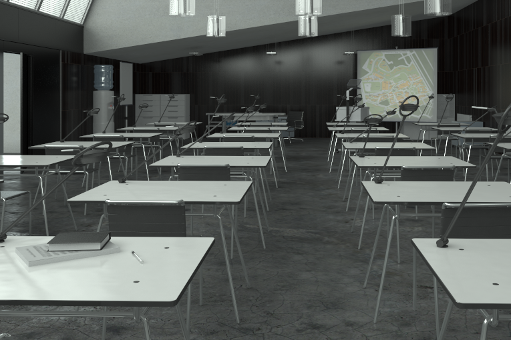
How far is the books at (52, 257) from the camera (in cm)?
205.9
